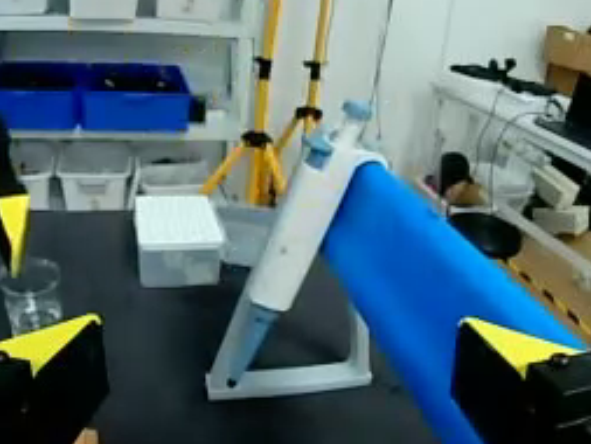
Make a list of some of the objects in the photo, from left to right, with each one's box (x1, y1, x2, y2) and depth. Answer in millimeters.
- white storage bin: [12, 140, 56, 213]; 2060 mm
- white storage bin: [56, 143, 133, 210]; 1896 mm
- blue plastic bin: [82, 63, 192, 131]; 1727 mm
- white storage bin: [133, 196, 224, 287]; 578 mm

